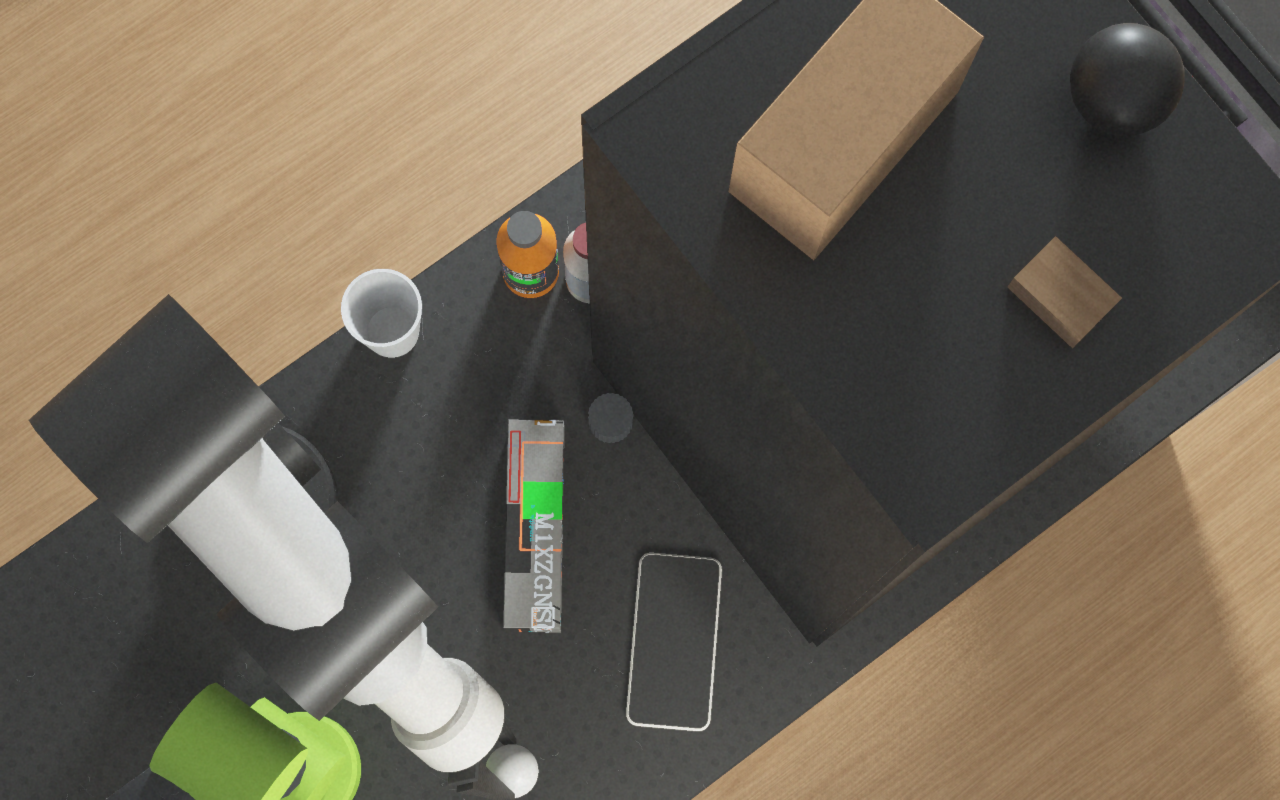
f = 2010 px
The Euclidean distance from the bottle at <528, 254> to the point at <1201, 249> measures 0.70 m.
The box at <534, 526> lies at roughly 1.78 m from the camera.
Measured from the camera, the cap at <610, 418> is 1.81 m away.
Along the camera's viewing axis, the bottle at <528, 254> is 1.75 m out.
